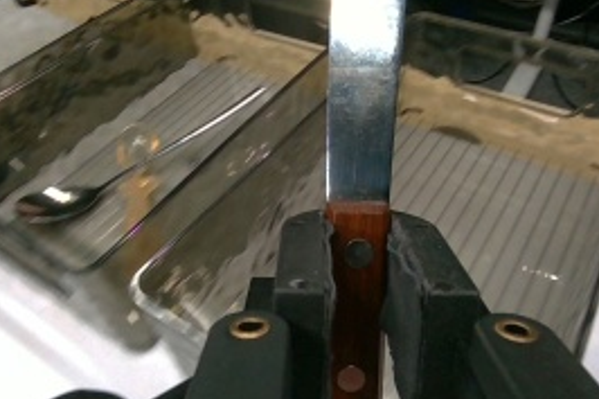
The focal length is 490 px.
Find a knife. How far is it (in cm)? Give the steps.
Location: (356, 276)
Edge pixels: (327, 212), (387, 214)
Apparent size = sqrt((387 - 327)^2 + (214 - 212)^2) = 60 px
True size ≈ 1.1 cm
Depth = focal length * true size / apparent size = 490 * 1.1 / 60 = 9.0 cm
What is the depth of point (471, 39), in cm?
31.7
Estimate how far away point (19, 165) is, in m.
0.328
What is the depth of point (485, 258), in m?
0.279
